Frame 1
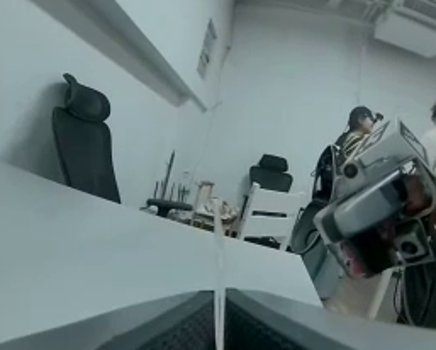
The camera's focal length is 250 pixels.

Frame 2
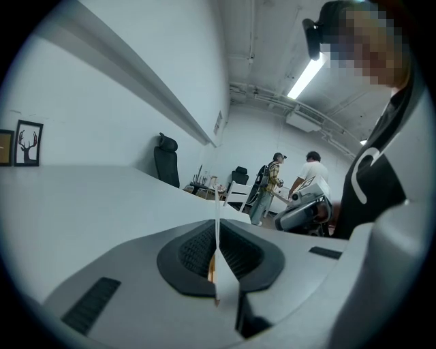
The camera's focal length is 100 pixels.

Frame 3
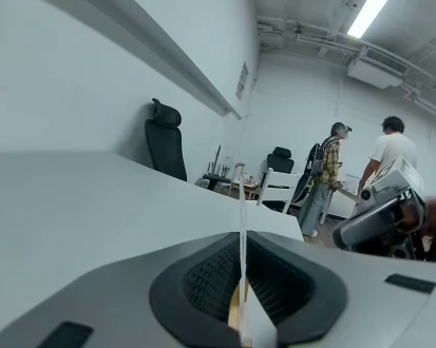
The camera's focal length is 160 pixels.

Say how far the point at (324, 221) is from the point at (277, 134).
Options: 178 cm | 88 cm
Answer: 178 cm
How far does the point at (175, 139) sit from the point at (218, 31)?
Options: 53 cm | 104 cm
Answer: 104 cm
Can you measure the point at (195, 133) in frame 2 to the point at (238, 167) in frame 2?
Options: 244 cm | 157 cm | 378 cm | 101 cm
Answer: 157 cm
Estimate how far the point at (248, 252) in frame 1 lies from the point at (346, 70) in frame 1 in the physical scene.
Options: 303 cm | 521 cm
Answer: 303 cm
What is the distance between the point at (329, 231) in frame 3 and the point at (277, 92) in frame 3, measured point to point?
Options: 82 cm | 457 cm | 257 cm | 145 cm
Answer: 257 cm
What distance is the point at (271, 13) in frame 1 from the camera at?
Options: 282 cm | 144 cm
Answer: 282 cm
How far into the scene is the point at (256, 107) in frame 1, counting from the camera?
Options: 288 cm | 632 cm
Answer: 288 cm
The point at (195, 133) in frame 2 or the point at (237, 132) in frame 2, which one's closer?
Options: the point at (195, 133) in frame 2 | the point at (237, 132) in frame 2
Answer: the point at (195, 133) in frame 2
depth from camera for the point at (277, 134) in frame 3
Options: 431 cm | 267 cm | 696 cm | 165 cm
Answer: 267 cm
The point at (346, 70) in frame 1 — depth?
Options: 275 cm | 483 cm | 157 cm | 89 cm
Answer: 275 cm
